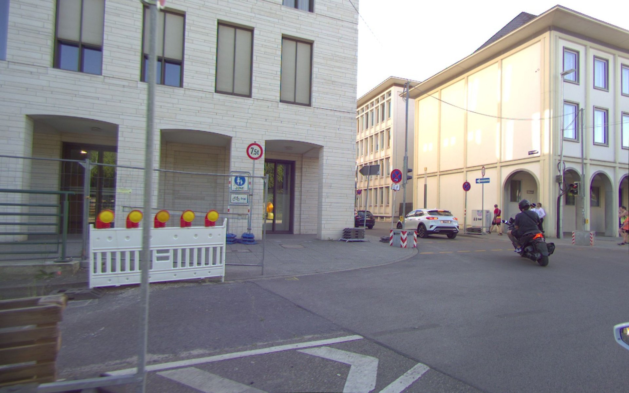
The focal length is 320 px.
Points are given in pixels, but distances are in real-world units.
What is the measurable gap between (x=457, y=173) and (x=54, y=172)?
923 inches

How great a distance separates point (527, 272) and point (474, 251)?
308cm

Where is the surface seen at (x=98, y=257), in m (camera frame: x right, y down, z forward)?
(-4.19, 1.08, 6.19)

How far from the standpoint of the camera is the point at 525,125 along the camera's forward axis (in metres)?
18.9

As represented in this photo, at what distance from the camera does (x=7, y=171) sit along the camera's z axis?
939 cm

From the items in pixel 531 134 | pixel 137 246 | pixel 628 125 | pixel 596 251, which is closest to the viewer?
pixel 137 246

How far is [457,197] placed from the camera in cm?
2378

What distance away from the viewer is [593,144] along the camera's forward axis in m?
19.2

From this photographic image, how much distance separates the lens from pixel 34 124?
11.4m

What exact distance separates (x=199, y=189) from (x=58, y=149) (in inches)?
207

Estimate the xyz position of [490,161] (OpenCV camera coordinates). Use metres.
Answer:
(11.29, -2.33, 21.00)

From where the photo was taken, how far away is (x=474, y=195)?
22334 mm

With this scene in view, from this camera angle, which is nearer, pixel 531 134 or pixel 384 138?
pixel 531 134

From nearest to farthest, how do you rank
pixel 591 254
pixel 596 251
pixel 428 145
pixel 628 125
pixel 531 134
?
pixel 591 254 < pixel 596 251 < pixel 531 134 < pixel 628 125 < pixel 428 145

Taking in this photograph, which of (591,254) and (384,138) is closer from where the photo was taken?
(591,254)

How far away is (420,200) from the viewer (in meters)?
27.7

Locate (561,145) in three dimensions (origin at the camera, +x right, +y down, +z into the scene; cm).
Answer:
(1375, -288, 1816)

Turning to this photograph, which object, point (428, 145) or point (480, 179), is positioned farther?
point (428, 145)

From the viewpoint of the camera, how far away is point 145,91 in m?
2.04

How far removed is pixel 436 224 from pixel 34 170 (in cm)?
1671

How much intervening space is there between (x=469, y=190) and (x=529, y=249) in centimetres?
1560

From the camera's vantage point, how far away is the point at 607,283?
20.6ft

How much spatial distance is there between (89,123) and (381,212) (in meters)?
30.4
